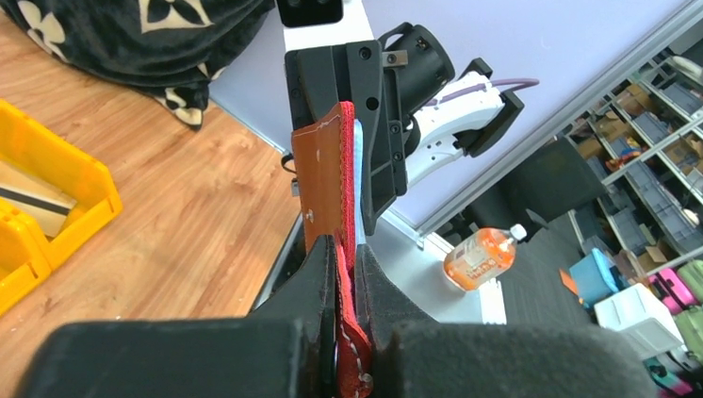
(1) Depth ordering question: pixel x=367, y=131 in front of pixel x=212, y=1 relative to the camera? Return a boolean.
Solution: true
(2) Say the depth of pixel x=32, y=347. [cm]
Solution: The depth is 41.5 centimeters.
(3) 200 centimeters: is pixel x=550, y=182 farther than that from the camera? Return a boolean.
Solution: true
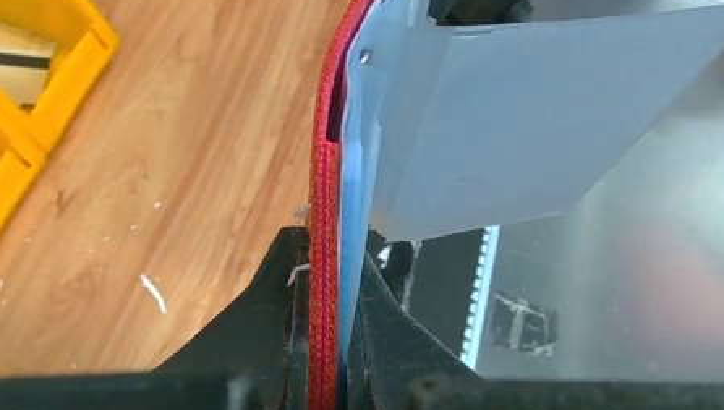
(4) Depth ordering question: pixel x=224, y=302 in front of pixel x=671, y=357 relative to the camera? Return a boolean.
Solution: true
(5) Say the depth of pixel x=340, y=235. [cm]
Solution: The depth is 9.4 centimeters.
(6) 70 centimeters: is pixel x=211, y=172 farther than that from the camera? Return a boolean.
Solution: false
